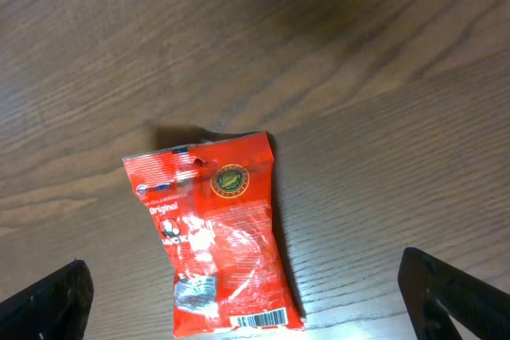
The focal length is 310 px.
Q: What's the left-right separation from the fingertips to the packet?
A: Left by 0.028 metres
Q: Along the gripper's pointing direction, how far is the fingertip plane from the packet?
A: 0.134 metres
